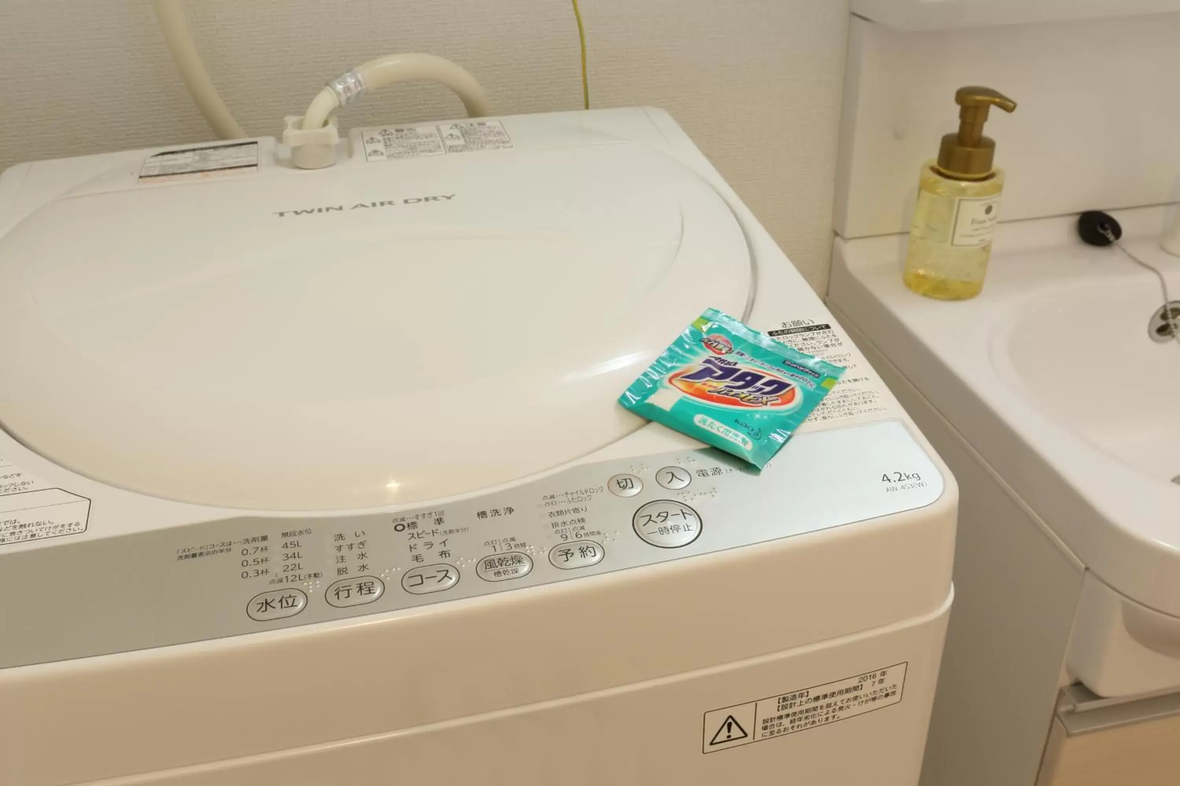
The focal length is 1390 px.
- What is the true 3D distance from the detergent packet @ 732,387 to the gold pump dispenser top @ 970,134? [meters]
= 0.443
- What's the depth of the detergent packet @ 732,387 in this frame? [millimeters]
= 801
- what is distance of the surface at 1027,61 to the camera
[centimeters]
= 123.0
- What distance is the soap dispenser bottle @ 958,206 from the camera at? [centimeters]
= 113.6
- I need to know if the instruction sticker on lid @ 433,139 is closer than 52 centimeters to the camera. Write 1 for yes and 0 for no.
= 0
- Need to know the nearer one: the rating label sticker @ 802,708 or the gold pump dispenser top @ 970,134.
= rating label sticker
